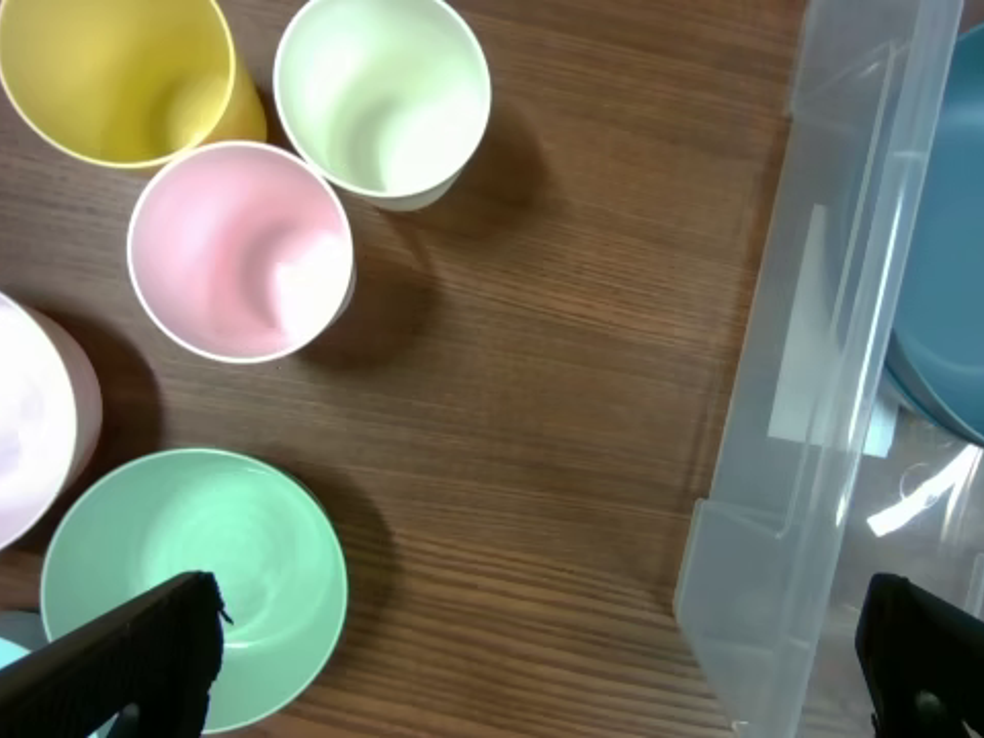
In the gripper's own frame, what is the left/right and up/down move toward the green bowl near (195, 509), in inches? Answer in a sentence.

Aligning the claw with the green bowl near (195, 509) in the tool frame takes 6.4 inches to the left and 4.8 inches down.

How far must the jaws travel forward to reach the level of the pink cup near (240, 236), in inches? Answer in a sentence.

The gripper's remaining advance to be level with the pink cup near (240, 236) is 8.8 inches.

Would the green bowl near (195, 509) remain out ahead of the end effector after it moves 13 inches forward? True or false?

false

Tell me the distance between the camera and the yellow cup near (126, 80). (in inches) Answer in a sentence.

The distance between the lens and the yellow cup near (126, 80) is 10.9 inches.

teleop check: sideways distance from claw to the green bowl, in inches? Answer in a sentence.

The arm's lateral step to align the jaws with the green bowl is 6.4 inches to the left.

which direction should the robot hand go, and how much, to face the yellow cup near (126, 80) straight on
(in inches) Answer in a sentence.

To line the gripper up with the yellow cup near (126, 80), it should move 6.9 inches to the left and 2.4 inches up.

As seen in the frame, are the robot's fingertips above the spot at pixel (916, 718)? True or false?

True.

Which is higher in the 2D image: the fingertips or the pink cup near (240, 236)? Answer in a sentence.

The pink cup near (240, 236) is higher in the 2D image.

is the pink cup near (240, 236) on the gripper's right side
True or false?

false

